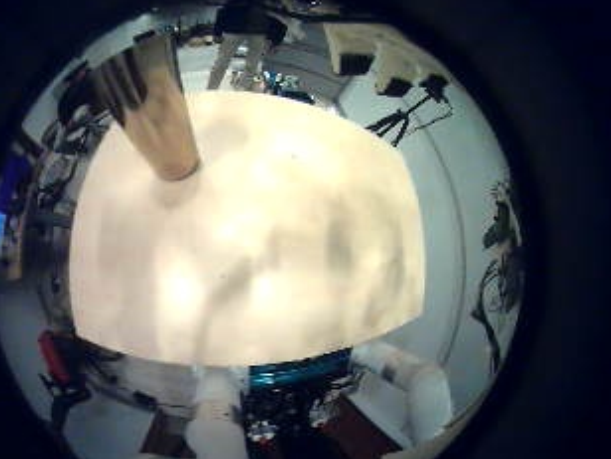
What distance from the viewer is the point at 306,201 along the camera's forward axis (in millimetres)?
341

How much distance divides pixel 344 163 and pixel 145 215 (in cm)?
49.7

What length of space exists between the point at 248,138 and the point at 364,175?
0.34 metres

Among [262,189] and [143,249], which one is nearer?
[143,249]

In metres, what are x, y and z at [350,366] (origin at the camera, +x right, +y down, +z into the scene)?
(0.168, 0.376, 0.331)

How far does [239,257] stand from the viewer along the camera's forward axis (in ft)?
0.77

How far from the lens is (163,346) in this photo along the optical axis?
11.6cm

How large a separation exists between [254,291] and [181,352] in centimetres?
17.8

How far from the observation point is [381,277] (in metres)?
0.41

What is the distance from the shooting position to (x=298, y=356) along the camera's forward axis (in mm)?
244

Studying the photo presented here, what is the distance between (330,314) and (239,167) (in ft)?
1.21

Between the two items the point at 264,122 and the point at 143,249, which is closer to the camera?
the point at 143,249

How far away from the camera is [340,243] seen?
0.35 metres

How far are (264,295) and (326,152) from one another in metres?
0.40

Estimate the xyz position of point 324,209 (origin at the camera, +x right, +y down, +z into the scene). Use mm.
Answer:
(44, -46, 360)

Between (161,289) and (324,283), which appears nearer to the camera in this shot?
(161,289)

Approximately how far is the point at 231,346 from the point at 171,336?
0.11 metres

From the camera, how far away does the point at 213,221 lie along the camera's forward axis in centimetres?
22.5

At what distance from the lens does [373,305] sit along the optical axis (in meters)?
0.37

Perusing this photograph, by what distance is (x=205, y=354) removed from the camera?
0.15 m

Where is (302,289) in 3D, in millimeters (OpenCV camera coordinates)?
(-1, 117, 285)
